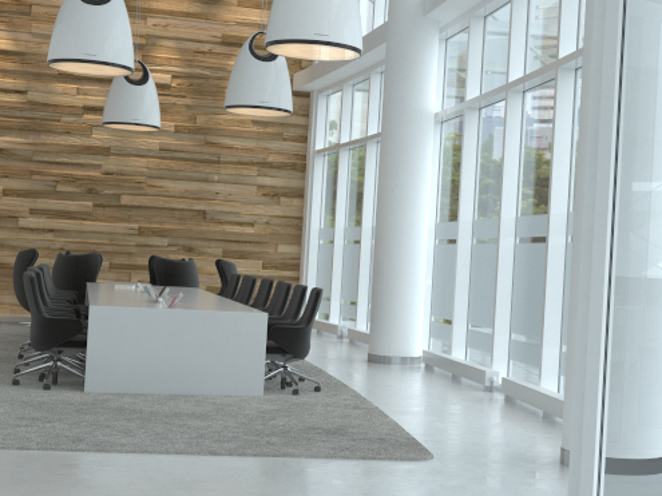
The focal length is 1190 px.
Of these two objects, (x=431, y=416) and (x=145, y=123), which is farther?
(x=145, y=123)

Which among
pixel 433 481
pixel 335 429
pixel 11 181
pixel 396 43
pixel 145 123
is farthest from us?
pixel 11 181

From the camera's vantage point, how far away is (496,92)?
501 inches

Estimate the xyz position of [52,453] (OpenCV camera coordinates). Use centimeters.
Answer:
(-163, 122, 717)

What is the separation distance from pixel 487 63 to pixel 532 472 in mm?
7414

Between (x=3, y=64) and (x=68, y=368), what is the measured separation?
11.8 meters

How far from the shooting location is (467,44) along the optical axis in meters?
14.6

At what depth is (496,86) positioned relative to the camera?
13299 millimetres

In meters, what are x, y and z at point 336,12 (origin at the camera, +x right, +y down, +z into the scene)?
(0.05, -2.05, 10.34)

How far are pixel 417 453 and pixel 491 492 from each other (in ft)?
3.95

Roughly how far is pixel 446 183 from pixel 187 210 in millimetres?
7553

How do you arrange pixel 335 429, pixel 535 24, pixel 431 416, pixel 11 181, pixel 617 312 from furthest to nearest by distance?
pixel 11 181 > pixel 535 24 > pixel 431 416 > pixel 335 429 > pixel 617 312

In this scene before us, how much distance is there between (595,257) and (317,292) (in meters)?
5.63

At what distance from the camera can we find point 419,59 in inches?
573

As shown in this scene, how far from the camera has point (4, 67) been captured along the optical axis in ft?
68.8

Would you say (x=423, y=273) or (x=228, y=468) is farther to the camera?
(x=423, y=273)

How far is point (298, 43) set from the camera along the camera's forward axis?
33.8ft

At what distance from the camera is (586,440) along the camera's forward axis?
5.31 m

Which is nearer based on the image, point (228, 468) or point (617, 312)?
point (617, 312)

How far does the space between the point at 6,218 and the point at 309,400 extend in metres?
12.1

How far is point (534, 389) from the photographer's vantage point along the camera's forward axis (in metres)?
10.2

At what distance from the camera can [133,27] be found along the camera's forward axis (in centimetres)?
2132

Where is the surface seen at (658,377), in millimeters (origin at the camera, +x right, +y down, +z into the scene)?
(1442, 572, 5125)
